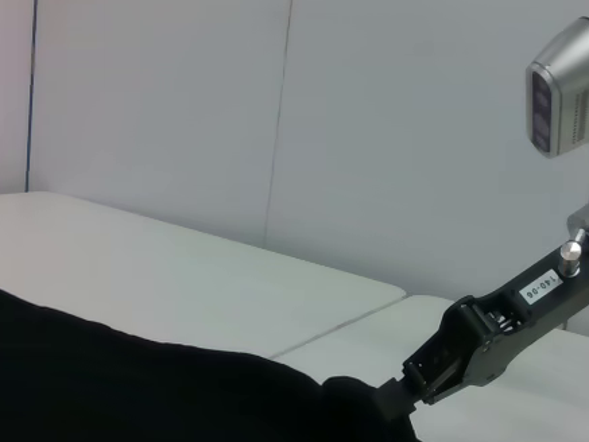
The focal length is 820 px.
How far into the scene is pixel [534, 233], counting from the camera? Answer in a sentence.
Pixel [534, 233] appears at a camera distance of 34.1 inches.
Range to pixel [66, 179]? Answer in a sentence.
Pixel [66, 179] sits 46.2 inches from the camera.
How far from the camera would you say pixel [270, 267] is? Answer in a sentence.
Pixel [270, 267] lies at roughly 37.2 inches from the camera.
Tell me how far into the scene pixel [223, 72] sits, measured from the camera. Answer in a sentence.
The image puts pixel [223, 72] at a depth of 40.4 inches.
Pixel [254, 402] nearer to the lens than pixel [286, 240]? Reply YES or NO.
YES
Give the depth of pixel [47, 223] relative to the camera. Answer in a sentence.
Seen from the camera, pixel [47, 223] lies at a depth of 40.3 inches.
